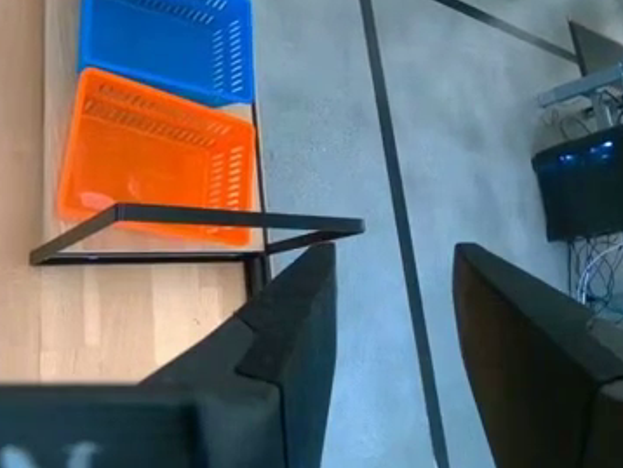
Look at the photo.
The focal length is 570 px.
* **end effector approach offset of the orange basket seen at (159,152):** 14.9 in
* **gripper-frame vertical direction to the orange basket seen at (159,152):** down
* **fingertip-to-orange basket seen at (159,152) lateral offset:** left by 6.4 in
